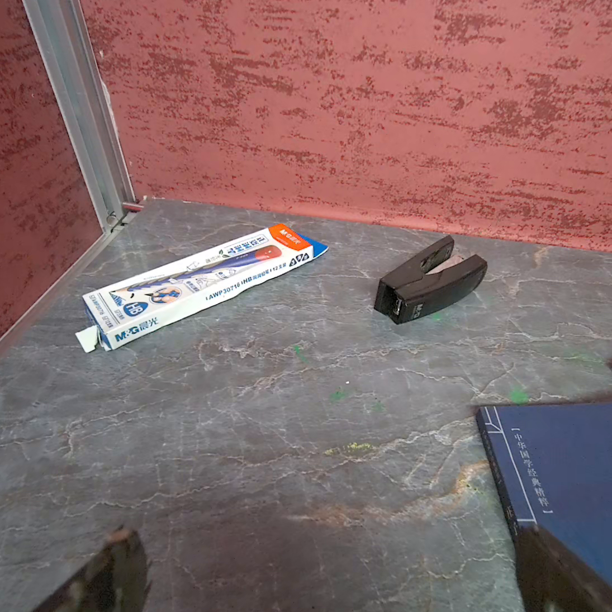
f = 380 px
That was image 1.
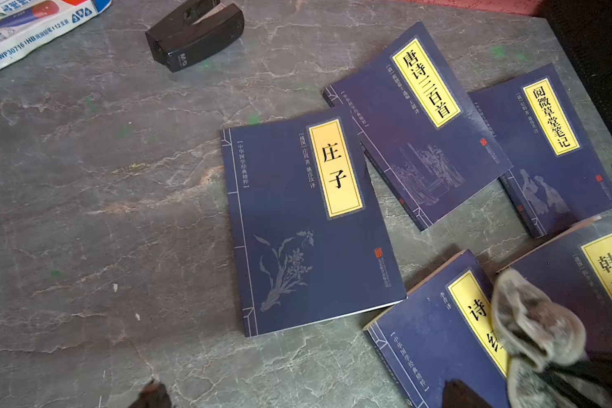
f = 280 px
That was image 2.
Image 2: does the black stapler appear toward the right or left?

left

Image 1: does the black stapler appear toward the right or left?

right

